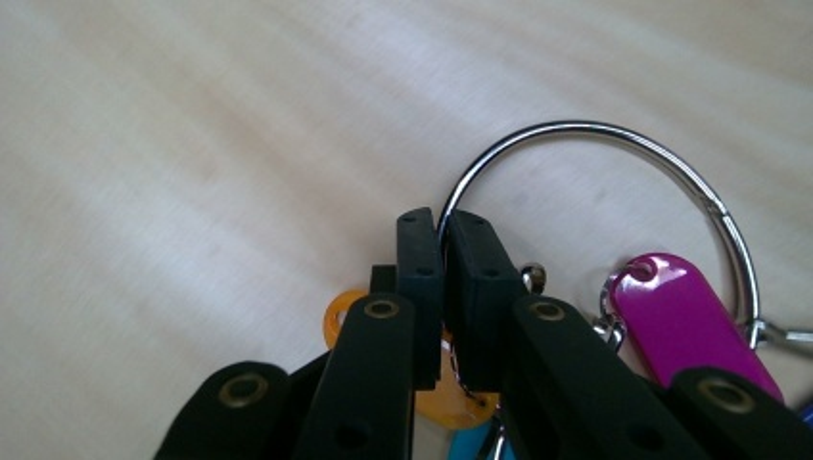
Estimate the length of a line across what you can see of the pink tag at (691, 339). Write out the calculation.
True size ≈ 2.5 cm
Edges: (650, 367), (728, 315)
Apparent size = √((728 - 650)² + (367 - 315)²) = 94 px
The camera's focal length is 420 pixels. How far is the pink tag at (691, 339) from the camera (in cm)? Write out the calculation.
Distance from the camera = focal length · true size / apparent size = 420 · 2.5 / 94 = 11.2 cm
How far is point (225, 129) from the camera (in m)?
0.139
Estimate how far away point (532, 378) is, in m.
0.064
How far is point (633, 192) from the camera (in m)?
0.137
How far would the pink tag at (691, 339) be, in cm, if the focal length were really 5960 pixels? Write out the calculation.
Distance from the camera = focal length · true size / apparent size = 5960 · 2.5 / 94 = 158.5 cm
